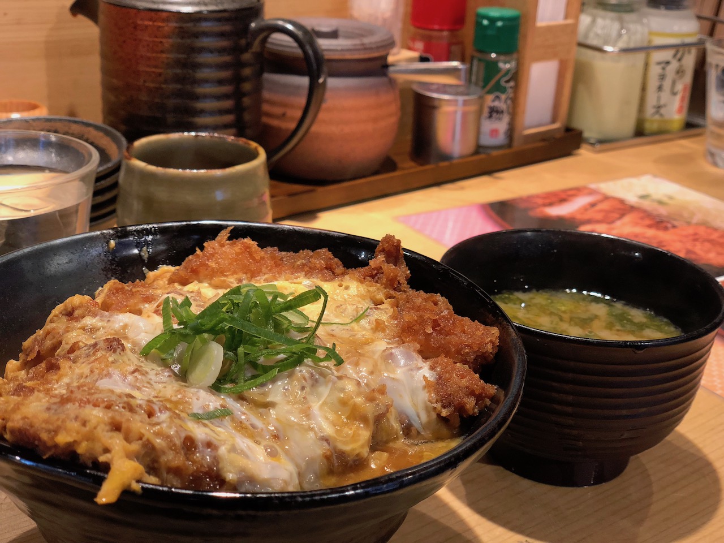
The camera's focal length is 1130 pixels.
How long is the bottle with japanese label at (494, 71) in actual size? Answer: 11.8 cm.
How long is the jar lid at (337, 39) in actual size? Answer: 9.7 cm.
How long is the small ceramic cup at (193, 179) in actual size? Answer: 8.9 cm.
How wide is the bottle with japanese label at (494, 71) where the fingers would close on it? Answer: 3.8 cm.
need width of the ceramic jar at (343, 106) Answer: 12.6 cm.
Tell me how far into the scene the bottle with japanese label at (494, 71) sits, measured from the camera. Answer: 94.9 cm.
